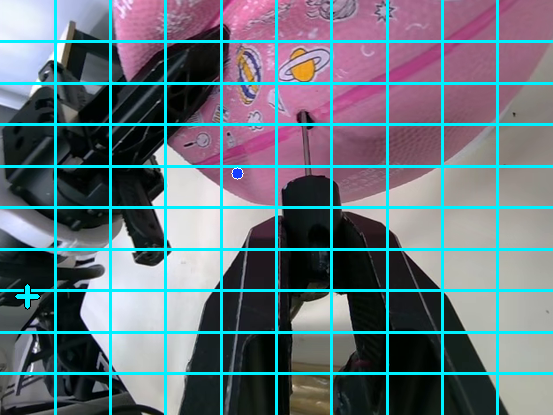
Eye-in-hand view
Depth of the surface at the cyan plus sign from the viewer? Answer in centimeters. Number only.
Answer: 16.1
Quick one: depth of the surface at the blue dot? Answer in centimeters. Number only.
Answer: 15.3
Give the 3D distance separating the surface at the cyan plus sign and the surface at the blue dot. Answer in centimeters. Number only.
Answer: 11.5
